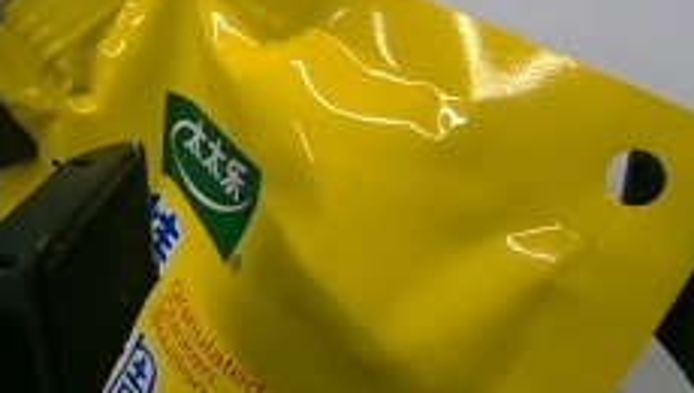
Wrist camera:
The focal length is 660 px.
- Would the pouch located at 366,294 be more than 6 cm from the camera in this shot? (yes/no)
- yes
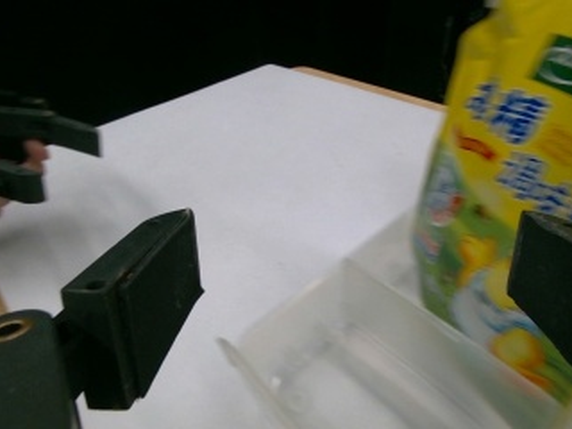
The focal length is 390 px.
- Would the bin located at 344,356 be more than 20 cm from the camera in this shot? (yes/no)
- yes
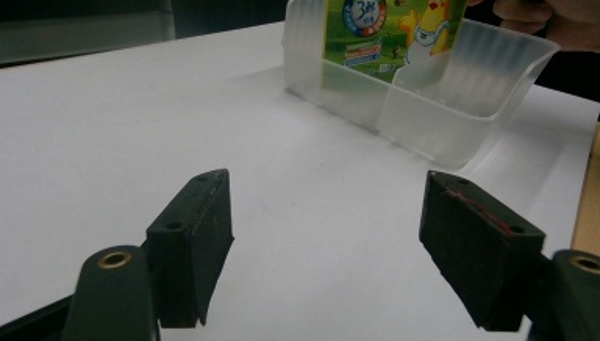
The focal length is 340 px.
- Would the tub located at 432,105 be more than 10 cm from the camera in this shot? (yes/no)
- yes
